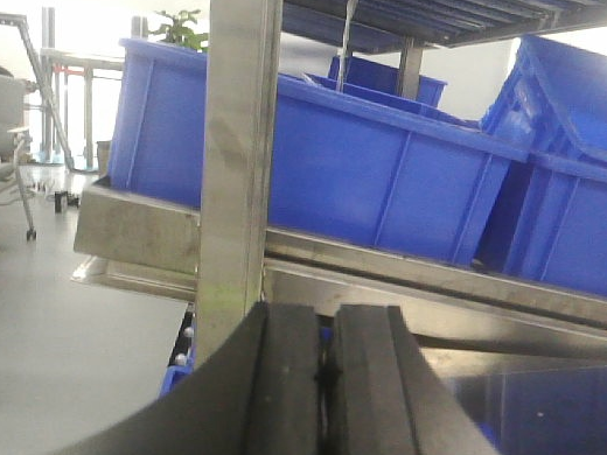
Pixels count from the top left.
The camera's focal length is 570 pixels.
Estimate the camera's range to pixel 175,448.
[1] 41 mm [2] 15 mm [3] 25 mm [4] 69 mm
[4] 69 mm
how much further is pixel 29,452 than pixel 279,312 from the cam
[1] 925 mm [2] 456 mm [3] 1319 mm [4] 649 mm
[3] 1319 mm
Estimate the distance from the camera to pixel 166,242.
[1] 1214 mm [2] 590 mm [3] 286 mm
[2] 590 mm
ok so pixel 192,121 and pixel 237,408, which one is further away from the camera in this shot
[1] pixel 192,121 [2] pixel 237,408
[1] pixel 192,121
From this vantage point, how far off is pixel 475,298?
[1] 361 mm [2] 1128 mm [3] 638 mm [4] 1994 mm
[3] 638 mm
